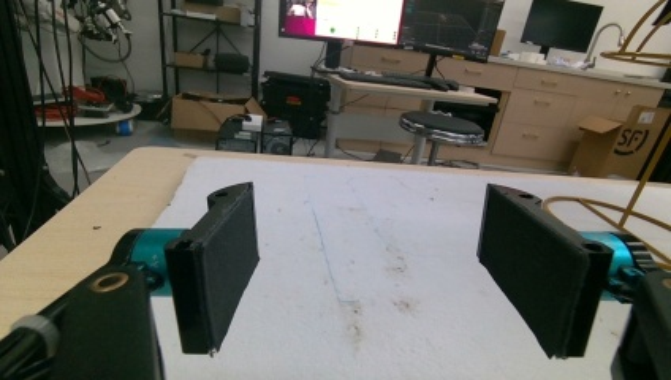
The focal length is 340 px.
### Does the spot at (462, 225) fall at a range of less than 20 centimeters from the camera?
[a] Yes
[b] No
[b]

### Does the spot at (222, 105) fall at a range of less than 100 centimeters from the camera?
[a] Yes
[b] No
[b]

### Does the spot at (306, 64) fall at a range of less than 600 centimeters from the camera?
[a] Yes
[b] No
[a]

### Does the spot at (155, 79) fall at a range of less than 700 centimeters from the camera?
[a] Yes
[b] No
[a]

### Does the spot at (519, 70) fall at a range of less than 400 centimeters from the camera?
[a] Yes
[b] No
[a]

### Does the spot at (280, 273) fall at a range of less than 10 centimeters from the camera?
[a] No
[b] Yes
[a]

